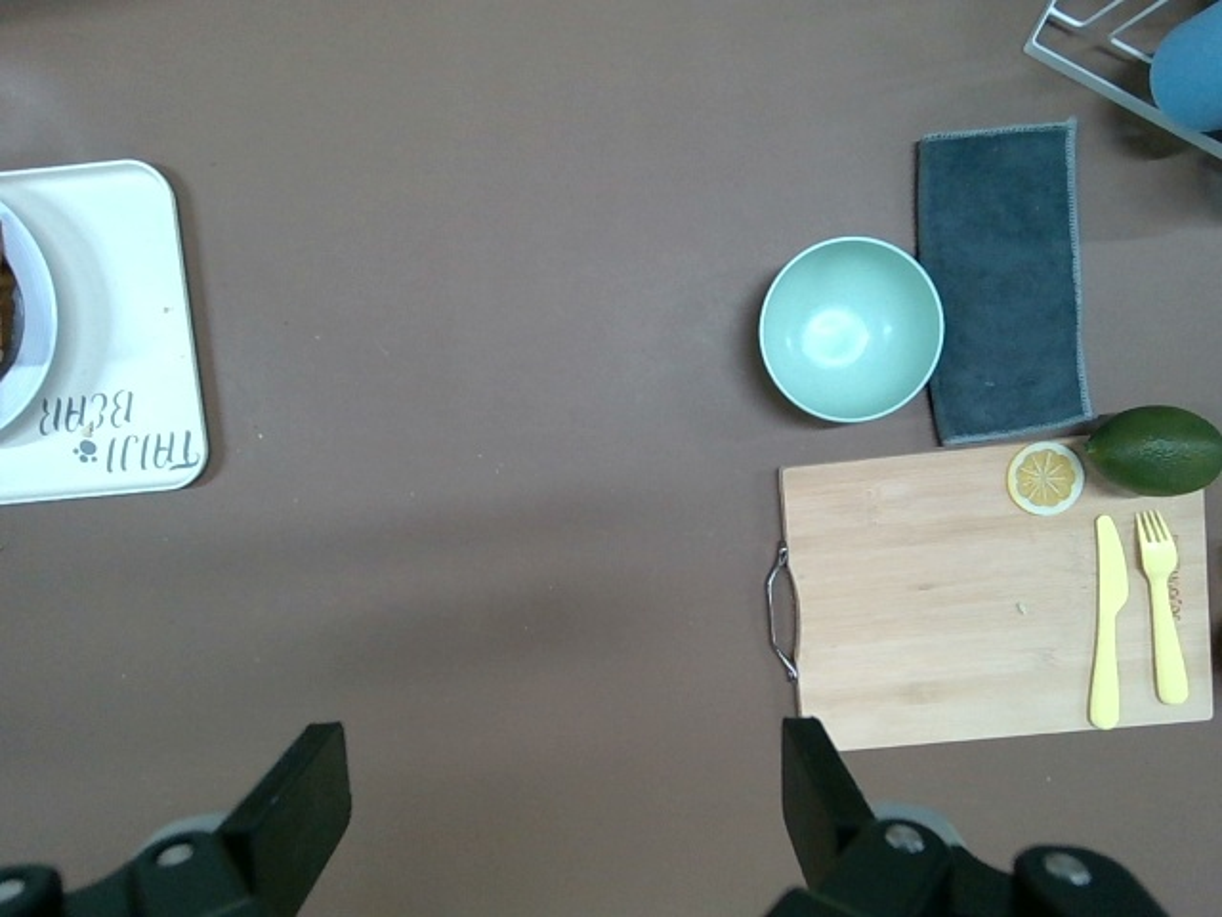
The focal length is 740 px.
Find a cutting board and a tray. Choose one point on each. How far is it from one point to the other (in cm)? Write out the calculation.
Cutting board: pixel (953, 595), depth ≈ 59.0 cm
Tray: pixel (115, 325), depth ≈ 59.7 cm
Difference in the image plane ≈ 71.3 cm
Depth difference = 59.7 − 59.0 = 0.7 cm
Straight-line distance = √(difference in the image plane² + depth difference²) = √(71.3² + 0.7²) = 71.3 cm
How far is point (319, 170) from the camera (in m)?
0.586
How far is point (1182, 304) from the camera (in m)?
0.575
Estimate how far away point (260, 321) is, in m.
0.597
